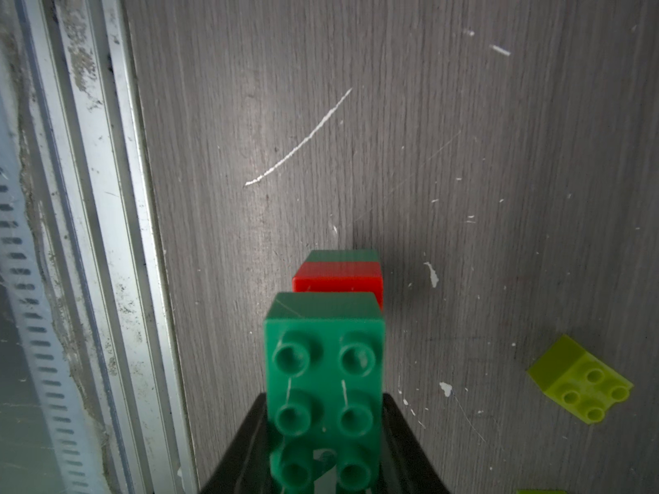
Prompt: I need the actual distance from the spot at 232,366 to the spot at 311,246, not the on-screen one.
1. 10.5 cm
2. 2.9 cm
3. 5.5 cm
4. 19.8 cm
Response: 1

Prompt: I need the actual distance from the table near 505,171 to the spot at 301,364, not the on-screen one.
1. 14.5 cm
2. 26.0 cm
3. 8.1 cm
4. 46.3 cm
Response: 1

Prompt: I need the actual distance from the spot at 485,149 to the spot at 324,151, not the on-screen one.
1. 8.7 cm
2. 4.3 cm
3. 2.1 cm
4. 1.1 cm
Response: 1

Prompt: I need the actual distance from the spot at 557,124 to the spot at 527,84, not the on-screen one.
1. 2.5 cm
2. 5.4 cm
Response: 1

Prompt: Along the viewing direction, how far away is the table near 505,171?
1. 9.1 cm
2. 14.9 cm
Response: 2

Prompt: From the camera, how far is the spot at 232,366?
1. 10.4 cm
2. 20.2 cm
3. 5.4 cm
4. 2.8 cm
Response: 2

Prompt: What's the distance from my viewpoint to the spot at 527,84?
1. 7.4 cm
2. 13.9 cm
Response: 2

